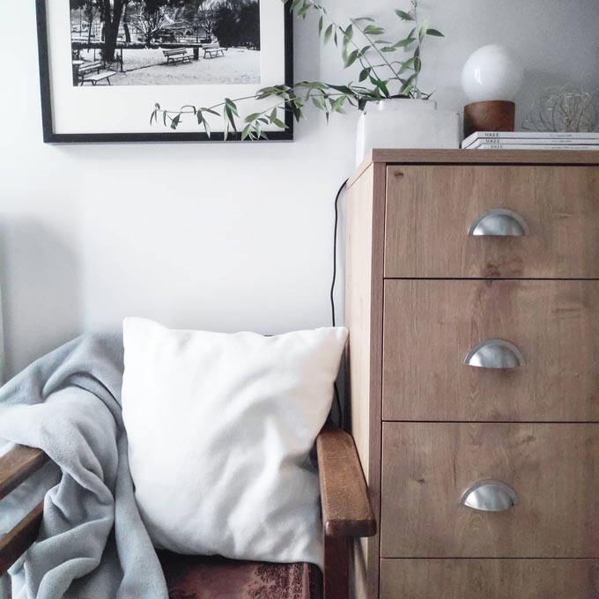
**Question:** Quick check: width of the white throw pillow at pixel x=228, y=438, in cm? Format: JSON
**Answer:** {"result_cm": 38.8}

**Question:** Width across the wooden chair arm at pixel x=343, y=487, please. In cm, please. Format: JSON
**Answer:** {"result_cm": 6.7}

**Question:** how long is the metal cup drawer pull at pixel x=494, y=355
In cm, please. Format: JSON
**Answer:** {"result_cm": 8.6}

